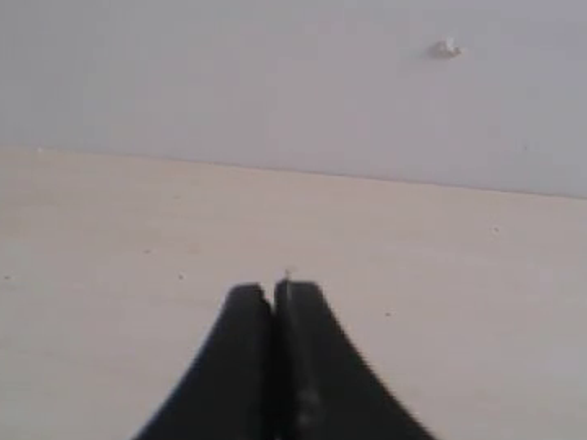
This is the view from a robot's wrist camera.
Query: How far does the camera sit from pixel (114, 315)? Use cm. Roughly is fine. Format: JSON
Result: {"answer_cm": 51}
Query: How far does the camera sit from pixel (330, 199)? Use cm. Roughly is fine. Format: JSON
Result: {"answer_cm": 68}
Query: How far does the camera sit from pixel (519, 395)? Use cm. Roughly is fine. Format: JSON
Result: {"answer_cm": 48}
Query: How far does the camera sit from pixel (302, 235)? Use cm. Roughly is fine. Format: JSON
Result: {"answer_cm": 62}
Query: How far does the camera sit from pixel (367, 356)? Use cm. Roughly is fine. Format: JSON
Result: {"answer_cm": 50}
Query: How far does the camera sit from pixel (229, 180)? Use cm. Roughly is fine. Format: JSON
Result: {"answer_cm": 69}
